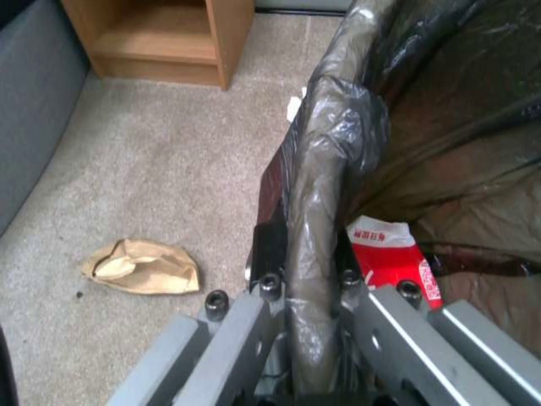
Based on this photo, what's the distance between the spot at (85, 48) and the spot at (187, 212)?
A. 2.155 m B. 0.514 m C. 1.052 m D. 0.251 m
B
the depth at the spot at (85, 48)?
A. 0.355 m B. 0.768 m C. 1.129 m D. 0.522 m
B
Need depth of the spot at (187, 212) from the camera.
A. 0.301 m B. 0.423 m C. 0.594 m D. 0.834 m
C
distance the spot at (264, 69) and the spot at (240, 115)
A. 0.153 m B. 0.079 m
A
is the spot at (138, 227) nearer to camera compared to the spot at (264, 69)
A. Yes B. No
A
